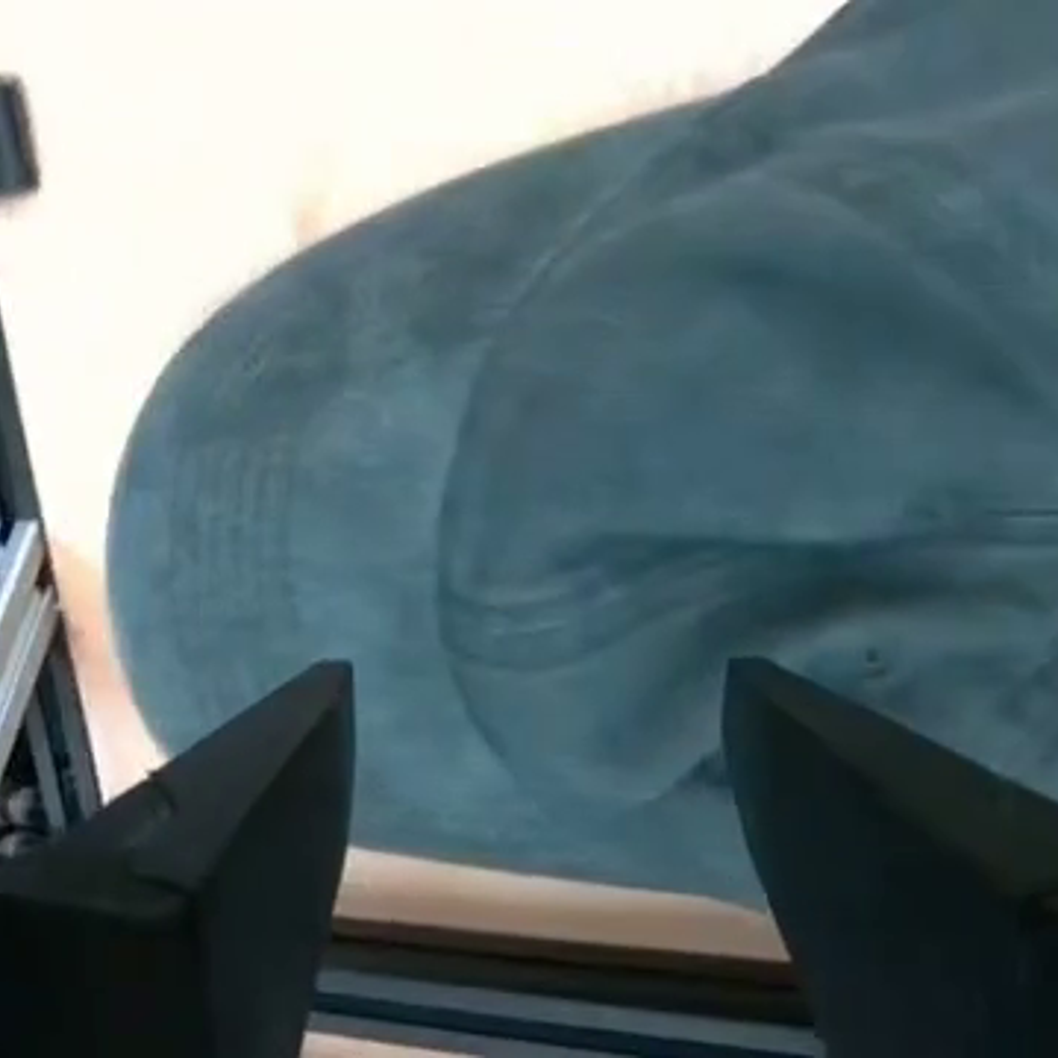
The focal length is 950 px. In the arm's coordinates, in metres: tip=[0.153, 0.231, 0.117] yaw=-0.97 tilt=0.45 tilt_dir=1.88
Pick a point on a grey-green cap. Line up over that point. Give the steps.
Grey-green cap: at (821, 474)
Going straight down, the gripper lands at: (646, 576)
Offset right in the image ~ 0.025 m
Offset up in the image ~ 0.019 m
Image right, in the arm's axes = (cos(yaw), sin(yaw)) = (cos(-0.97), sin(-0.97)) = (0.565, -0.825)
Image up, in the arm's axes = (-sin(yaw), cos(yaw)) = (0.825, 0.565)
Move = offset right * image right + offset up * image up = 0.025 * (0.565, -0.825) + 0.019 * (0.825, 0.565) = (0.030, -0.010) m
Goal = tip + move = (0.153, 0.231) + (0.030, -0.010) = (0.183, 0.221) m
Distance to move = sqrt(0.030**2 + (-0.010)**2) = 0.032 m
Already lined up (within 0.02 m)? 0.032 >= 0.02, so no
